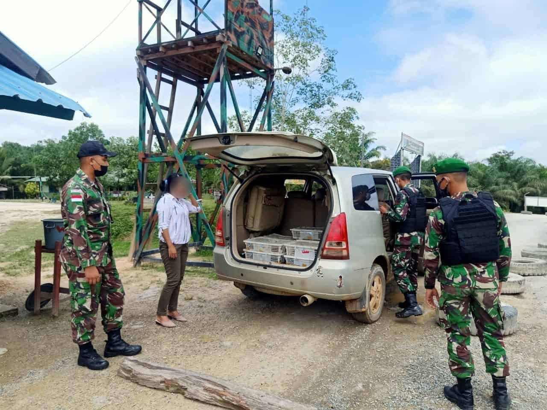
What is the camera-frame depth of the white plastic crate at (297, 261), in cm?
410.9
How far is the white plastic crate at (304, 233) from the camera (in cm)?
462.1
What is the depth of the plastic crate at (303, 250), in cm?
410.9
